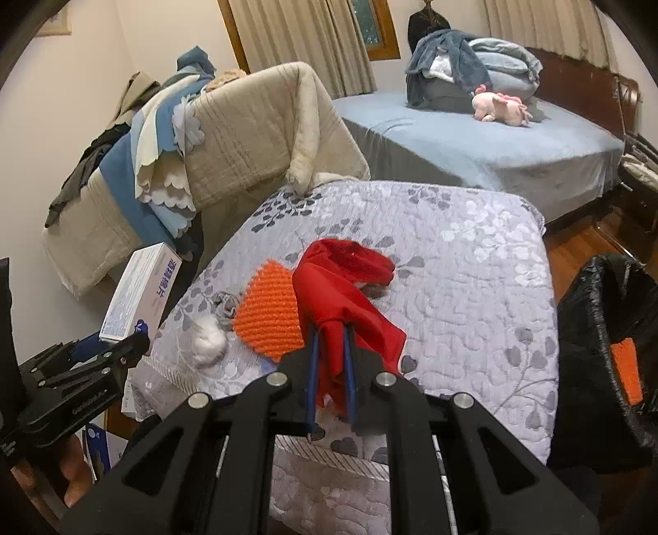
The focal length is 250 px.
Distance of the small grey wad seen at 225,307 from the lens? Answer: Along the camera's viewing axis, the small grey wad seen at 225,307 is 12 inches out.
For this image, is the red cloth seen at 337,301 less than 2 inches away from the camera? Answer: no
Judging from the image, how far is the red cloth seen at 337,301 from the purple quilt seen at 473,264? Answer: The actual distance between the red cloth seen at 337,301 and the purple quilt seen at 473,264 is close to 11 inches.
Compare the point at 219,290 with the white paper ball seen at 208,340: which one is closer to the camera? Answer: Between the point at 219,290 and the white paper ball seen at 208,340, the one that comes first in depth is the white paper ball seen at 208,340.
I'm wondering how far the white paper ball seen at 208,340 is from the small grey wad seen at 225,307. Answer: The actual distance between the small grey wad seen at 225,307 and the white paper ball seen at 208,340 is close to 2 inches.
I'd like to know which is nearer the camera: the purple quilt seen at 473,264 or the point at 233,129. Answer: Of the purple quilt seen at 473,264 and the point at 233,129, the shallower in depth is the purple quilt seen at 473,264.
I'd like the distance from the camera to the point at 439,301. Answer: The point at 439,301 lies at roughly 11 inches from the camera.
